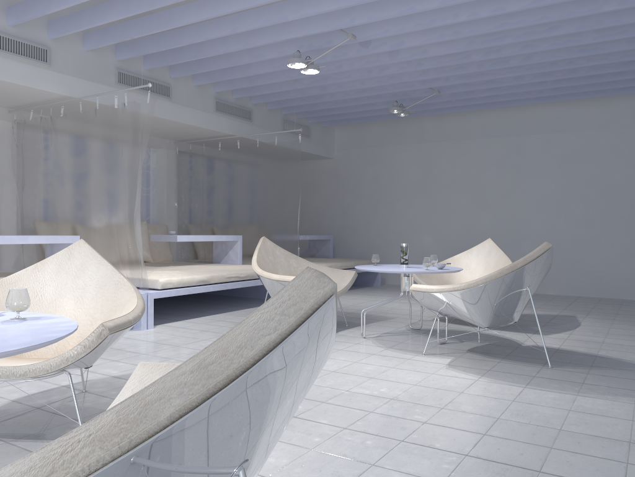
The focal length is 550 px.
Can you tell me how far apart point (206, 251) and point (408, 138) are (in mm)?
3525

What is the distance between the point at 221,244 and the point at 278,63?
7.65 ft

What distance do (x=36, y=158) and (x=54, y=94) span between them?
73cm

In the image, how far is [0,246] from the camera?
17.8 feet

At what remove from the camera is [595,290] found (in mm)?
7029

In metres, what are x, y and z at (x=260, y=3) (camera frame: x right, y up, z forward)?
(-0.41, 1.70, 3.99)

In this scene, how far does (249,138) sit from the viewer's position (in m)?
7.15

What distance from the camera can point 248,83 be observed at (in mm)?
6276

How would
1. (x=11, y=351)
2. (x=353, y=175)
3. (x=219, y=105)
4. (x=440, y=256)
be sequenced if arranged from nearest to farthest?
1. (x=11, y=351)
2. (x=219, y=105)
3. (x=440, y=256)
4. (x=353, y=175)

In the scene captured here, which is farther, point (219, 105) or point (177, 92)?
point (219, 105)

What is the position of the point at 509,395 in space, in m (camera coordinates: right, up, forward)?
(0.96, -0.78, 2.74)

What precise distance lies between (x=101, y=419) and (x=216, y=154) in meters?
6.59

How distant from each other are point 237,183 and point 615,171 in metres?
4.73

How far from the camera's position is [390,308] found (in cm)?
582

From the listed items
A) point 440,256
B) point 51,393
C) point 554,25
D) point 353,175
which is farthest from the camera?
point 353,175

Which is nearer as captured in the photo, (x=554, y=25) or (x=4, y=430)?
(x=4, y=430)

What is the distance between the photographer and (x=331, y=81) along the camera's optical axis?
6108 mm

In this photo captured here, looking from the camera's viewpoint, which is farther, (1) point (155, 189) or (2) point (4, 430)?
(1) point (155, 189)

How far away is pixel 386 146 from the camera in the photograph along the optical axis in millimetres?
8542

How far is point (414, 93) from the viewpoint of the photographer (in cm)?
671

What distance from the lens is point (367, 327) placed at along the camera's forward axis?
467cm

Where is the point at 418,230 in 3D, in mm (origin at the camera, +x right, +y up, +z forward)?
(1525, 126, 8274)

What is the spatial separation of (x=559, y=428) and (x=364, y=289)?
541 centimetres
